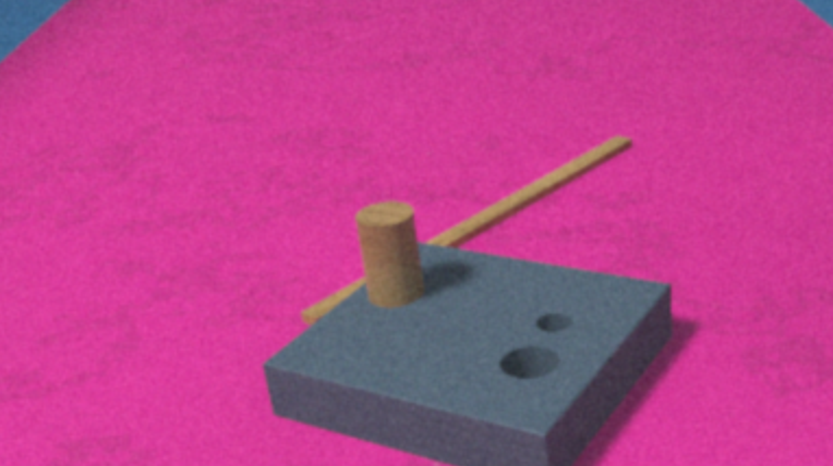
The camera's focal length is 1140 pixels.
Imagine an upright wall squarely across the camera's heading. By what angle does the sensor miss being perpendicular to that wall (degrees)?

65 deg.

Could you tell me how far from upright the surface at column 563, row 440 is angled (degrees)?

0 deg.

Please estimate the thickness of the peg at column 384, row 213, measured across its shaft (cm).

1.8 cm.

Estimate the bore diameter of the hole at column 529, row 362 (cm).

1.7 cm.

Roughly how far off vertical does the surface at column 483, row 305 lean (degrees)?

90 deg.

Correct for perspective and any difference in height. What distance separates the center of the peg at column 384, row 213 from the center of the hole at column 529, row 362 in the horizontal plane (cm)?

6.2 cm.

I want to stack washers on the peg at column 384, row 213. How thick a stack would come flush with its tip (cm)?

2.8 cm.

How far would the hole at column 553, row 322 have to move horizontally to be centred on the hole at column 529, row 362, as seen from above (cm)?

2.2 cm.

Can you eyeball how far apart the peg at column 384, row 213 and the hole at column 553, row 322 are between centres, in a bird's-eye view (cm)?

5.5 cm.

